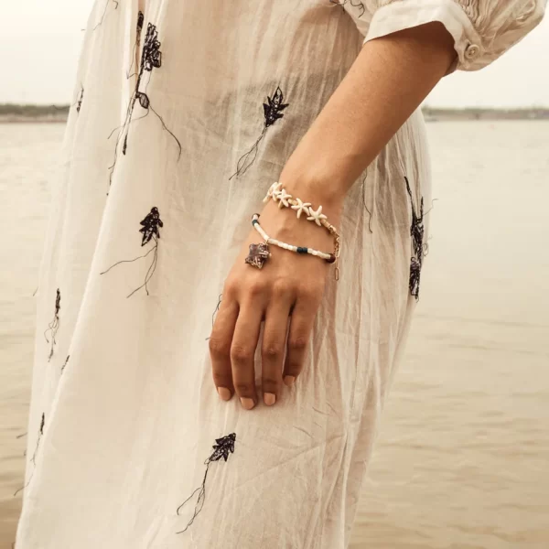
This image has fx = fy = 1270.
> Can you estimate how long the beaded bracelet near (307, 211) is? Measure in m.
0.073 metres.
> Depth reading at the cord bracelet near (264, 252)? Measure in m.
0.986 metres.
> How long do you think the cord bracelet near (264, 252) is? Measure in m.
0.067 metres.
